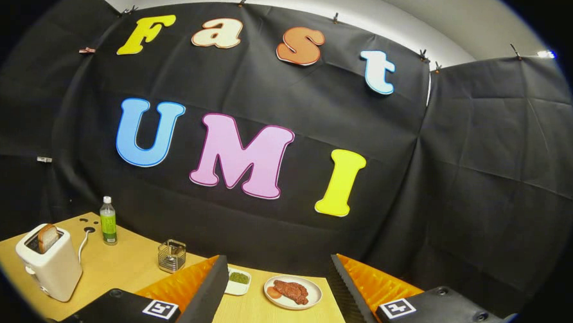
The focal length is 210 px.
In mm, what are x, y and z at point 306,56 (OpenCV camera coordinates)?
(91, -535, 830)

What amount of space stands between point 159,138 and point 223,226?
0.484m

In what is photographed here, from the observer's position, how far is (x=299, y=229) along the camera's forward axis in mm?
805

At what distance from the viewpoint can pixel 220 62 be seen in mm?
777

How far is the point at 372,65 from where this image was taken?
2.856ft

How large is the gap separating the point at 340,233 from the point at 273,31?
3.578ft

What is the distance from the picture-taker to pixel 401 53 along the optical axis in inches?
35.39

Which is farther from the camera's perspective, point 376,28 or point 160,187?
point 376,28

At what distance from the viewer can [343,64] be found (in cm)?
84.8

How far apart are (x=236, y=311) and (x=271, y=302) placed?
12.6 centimetres

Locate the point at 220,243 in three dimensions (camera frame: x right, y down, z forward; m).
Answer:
(-0.266, 0.377, 0.762)

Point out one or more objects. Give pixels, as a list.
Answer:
- square black-and-white marker [160,309]

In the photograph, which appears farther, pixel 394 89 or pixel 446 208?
pixel 394 89

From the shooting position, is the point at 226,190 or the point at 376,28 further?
the point at 376,28

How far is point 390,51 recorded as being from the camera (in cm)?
88.9

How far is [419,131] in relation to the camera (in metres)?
0.912

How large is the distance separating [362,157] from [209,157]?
618 mm

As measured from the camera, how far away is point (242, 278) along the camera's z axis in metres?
0.599
